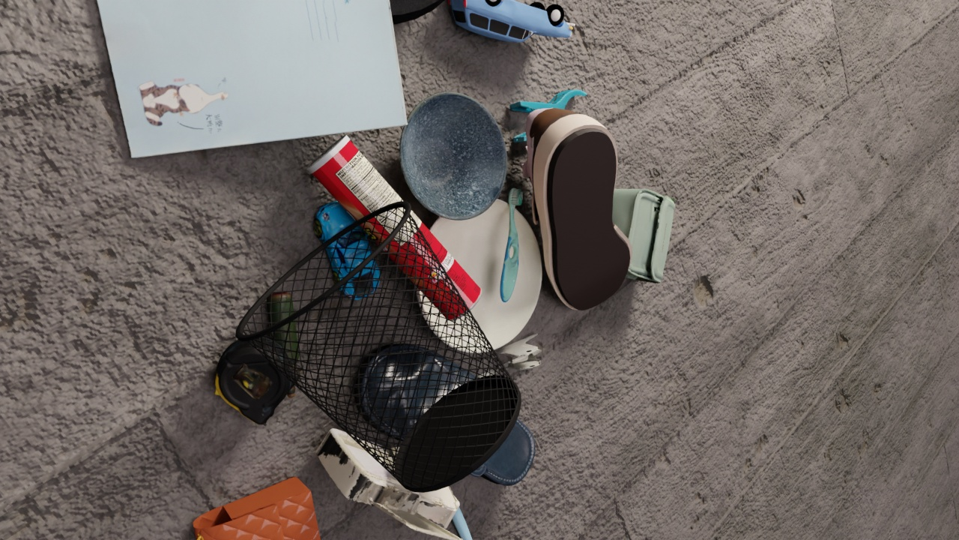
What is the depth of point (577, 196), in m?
0.80
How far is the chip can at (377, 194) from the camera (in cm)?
70.4
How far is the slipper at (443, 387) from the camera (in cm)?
77.7
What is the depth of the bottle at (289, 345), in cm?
68.2
